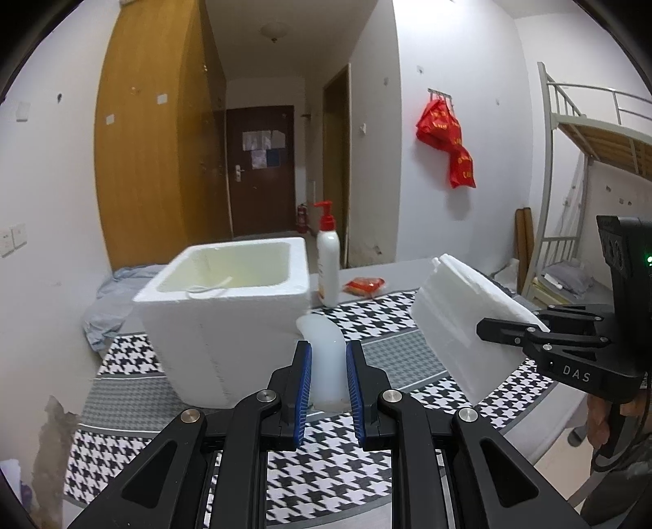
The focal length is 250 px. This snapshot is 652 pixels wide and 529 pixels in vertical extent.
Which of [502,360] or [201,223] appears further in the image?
[201,223]

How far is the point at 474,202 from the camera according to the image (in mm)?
1579

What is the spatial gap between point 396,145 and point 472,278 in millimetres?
1450

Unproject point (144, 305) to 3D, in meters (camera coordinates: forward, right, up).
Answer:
(0.192, -0.174, -0.021)

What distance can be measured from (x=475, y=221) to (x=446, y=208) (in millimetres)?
339

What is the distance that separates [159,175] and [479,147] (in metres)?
2.10

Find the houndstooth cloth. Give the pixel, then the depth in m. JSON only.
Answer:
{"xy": [326, 480], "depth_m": 0.192}

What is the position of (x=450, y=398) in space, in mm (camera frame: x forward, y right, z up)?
(276, 161, -152)

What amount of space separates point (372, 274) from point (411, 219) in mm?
1039

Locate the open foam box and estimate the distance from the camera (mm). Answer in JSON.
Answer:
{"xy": [228, 309], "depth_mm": 205}

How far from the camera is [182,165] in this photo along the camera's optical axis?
1.15 m

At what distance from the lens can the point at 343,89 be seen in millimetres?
1892

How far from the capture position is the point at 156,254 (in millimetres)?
1233

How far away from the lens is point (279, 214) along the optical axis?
12.513ft

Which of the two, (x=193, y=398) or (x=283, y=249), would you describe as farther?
(x=283, y=249)

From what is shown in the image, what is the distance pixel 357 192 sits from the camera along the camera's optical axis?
1995 millimetres

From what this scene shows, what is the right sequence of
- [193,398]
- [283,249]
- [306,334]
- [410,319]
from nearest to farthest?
[306,334]
[193,398]
[283,249]
[410,319]

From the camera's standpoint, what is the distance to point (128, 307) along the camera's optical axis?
895mm

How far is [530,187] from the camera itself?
1.70m
